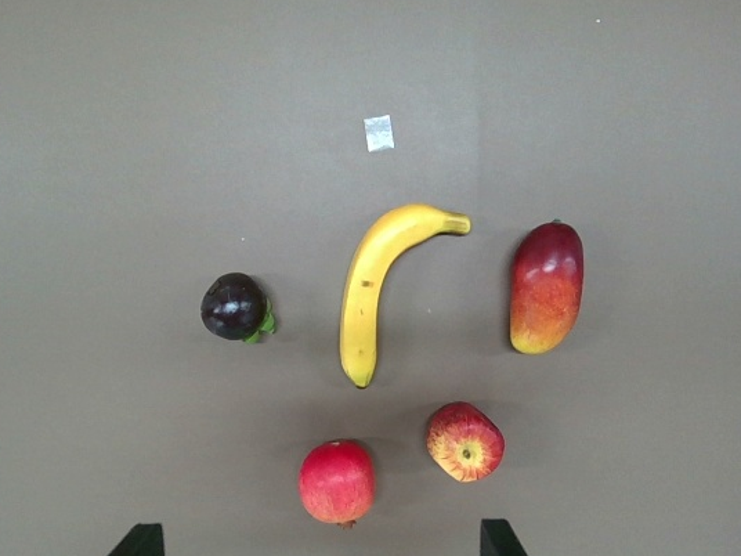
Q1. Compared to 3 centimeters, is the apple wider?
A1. yes

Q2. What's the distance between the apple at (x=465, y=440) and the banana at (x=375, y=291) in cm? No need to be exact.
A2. 16

